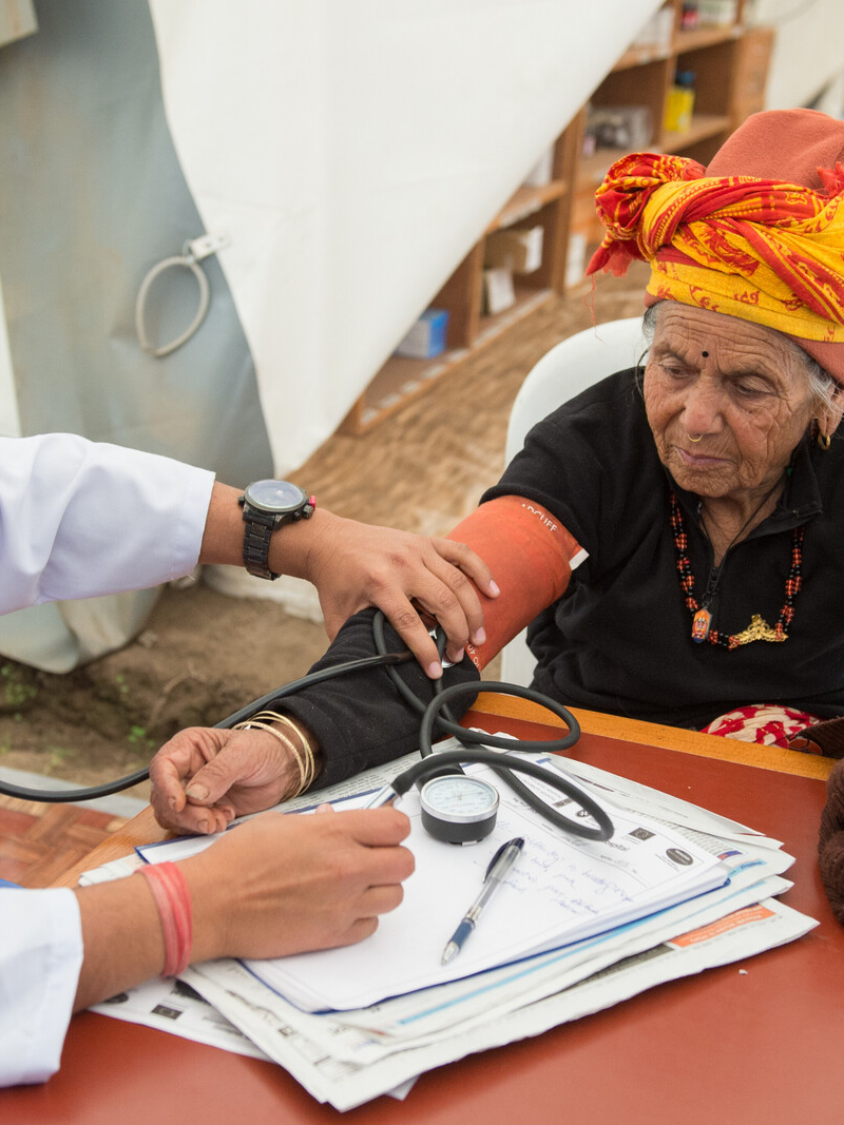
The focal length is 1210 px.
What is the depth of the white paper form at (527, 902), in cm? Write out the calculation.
Edges: (245, 966), (676, 832)
Actual size ≈ 32.8 cm
Apparent size = √((676 - 245)² + (966 - 832)²) = 451 px
Depth = focal length · actual size / apparent size = 1210 · 32.8 / 451 = 88.0 cm
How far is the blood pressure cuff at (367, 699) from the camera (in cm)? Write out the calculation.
Edges: (562, 524), (314, 786)
Actual size ≈ 36.1 cm
Apparent size = √((562 - 314)² + (786 - 524)²) = 361 px
Depth = focal length · actual size / apparent size = 1210 · 36.1 / 361 = 121.0 cm
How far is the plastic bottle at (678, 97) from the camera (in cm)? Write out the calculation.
Edges: (685, 70), (675, 132)
Actual size ≈ 28.9 cm
Apparent size = √((685 - 675)² + (132 - 70)²) = 63 px
Depth = focal length · actual size / apparent size = 1210 · 28.9 / 63 = 555.1 cm
